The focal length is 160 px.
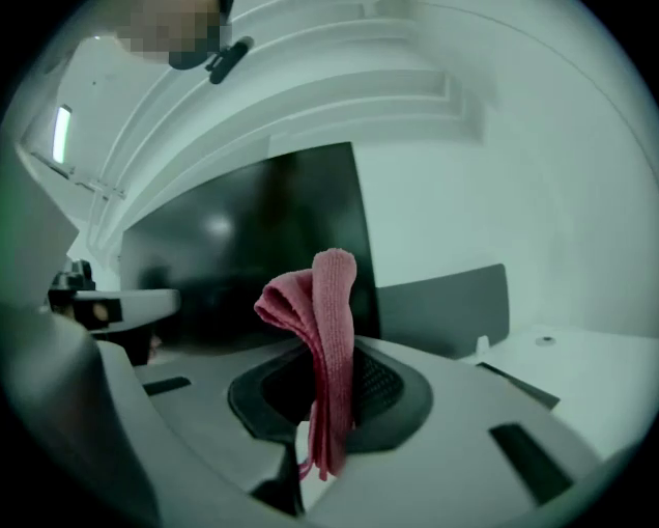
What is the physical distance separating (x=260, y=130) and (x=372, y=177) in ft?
2.235

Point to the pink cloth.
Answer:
(328, 299)

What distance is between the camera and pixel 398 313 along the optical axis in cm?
38.4

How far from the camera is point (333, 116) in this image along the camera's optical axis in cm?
59.7

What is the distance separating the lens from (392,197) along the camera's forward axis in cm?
49.9

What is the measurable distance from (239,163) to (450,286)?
1165 mm

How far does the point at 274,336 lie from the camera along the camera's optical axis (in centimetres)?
16.5

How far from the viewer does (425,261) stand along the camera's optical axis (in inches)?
18.02

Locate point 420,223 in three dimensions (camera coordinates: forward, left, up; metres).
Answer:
(0.472, -0.303, 0.135)

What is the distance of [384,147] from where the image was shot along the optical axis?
0.525m

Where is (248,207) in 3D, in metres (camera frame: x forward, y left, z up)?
(0.185, 0.106, 0.072)

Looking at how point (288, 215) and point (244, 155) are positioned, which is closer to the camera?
point (288, 215)

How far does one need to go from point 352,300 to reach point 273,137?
861mm

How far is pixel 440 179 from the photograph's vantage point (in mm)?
468

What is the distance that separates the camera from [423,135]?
1.633 feet

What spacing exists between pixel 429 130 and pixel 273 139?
28.82 inches

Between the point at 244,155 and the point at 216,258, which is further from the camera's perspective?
the point at 244,155

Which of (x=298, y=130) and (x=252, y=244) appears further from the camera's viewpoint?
(x=298, y=130)
